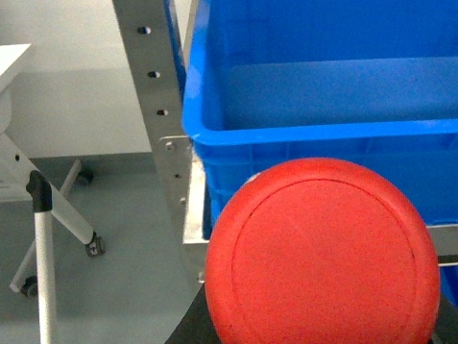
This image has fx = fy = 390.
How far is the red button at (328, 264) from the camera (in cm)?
6.4
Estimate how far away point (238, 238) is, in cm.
6.5
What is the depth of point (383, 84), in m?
0.568
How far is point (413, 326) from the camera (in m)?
0.060
